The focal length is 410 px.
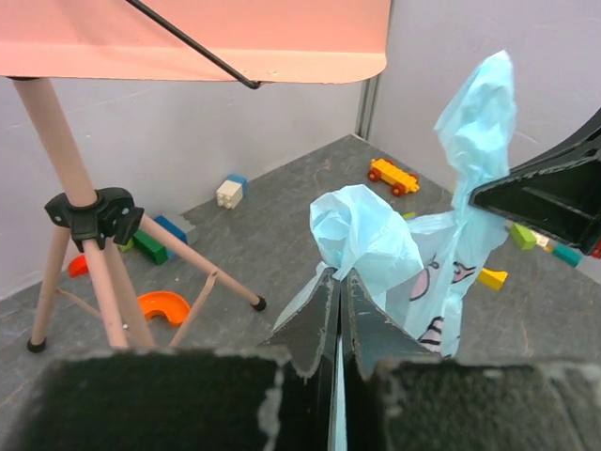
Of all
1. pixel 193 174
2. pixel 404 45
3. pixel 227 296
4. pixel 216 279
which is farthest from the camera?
pixel 404 45

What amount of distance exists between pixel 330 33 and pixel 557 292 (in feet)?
2.169

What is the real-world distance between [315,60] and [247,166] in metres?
0.626

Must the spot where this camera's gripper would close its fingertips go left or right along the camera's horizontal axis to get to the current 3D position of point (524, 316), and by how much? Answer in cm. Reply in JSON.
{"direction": "right", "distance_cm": 34.7}

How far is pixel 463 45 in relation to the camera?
0.722 meters

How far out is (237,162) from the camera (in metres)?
0.787

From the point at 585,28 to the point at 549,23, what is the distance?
54mm

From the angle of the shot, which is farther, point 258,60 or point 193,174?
point 193,174

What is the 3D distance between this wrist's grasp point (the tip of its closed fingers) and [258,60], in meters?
0.113

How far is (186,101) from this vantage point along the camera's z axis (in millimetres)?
644

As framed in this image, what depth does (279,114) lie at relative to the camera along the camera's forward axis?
0.792 m

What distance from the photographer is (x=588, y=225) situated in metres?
0.253

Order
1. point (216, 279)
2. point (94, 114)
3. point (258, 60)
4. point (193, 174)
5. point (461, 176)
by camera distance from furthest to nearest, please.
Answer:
point (193, 174)
point (94, 114)
point (216, 279)
point (461, 176)
point (258, 60)

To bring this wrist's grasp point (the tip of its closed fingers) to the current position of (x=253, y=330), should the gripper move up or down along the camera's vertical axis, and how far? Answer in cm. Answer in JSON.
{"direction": "down", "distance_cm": 13.1}

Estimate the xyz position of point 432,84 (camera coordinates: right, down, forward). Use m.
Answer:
(0.269, -0.289, 0.805)

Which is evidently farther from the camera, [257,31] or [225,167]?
[225,167]

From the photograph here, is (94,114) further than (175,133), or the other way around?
(175,133)

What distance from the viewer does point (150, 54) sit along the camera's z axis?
0.197 m

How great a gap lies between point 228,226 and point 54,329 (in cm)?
29.0

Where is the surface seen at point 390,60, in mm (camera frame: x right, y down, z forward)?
(194, -355, 860)

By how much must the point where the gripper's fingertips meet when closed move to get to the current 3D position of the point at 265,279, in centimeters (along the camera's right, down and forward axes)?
(-6.9, 6.7, 51.0)

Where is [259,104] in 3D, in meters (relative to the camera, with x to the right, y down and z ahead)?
(-0.072, -0.218, 0.747)

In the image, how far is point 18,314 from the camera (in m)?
0.601

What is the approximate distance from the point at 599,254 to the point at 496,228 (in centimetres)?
7.0

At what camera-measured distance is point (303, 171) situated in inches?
34.04

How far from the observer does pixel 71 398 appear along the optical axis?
0.033 m

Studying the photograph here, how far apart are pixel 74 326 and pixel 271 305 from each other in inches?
10.53
